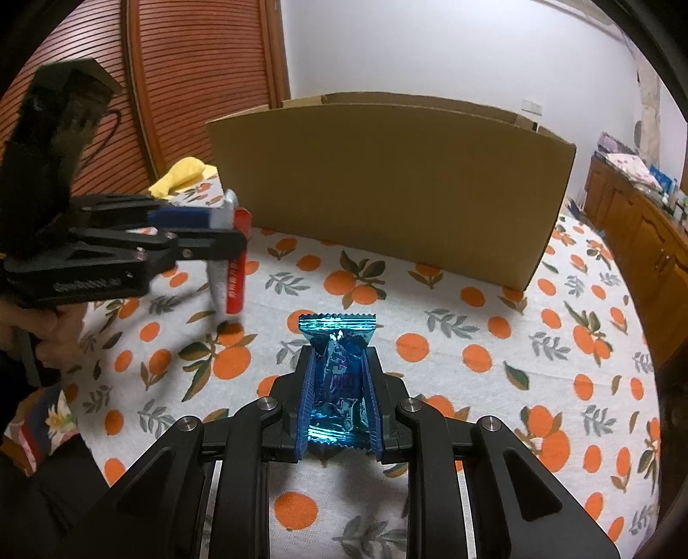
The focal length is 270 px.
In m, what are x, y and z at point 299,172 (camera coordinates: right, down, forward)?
(-0.029, -0.090, 0.196)

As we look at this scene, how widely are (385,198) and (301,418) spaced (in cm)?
15.5

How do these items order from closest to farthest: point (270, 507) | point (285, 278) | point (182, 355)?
point (270, 507)
point (182, 355)
point (285, 278)

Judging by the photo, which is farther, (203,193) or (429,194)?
(203,193)

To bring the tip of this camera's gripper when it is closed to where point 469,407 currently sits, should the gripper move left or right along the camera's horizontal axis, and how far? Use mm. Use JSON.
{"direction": "right", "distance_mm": 70}

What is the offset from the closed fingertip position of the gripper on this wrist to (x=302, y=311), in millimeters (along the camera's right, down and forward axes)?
(-25, -19, 50)

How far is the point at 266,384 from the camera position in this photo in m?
0.14

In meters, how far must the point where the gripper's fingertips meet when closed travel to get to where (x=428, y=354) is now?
0.06

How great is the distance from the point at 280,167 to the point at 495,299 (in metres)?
0.20

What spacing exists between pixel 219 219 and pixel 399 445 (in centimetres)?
14.4

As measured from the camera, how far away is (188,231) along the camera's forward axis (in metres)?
0.12

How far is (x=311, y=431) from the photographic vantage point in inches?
3.77

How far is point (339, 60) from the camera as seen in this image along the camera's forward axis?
150.6 cm

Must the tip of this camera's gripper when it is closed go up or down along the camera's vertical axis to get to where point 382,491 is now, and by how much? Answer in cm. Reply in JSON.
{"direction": "down", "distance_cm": 5.9}

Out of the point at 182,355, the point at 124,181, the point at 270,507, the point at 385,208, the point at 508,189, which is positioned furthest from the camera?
the point at 124,181

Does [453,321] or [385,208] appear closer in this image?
[453,321]

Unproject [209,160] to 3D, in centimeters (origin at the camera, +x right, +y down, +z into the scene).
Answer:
(-48.9, -48.1, 85.2)

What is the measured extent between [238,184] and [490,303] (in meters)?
0.25

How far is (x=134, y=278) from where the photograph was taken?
82mm

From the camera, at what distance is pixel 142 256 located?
0.09 m

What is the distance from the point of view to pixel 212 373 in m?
0.15

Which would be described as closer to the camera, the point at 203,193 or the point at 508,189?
the point at 508,189

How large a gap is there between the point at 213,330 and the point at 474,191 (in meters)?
0.20

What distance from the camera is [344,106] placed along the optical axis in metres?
0.14

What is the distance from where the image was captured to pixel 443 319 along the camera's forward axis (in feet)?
0.54

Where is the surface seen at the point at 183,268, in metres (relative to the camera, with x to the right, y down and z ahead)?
(-0.150, -0.016, 0.228)

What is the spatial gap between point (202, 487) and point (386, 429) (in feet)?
0.19
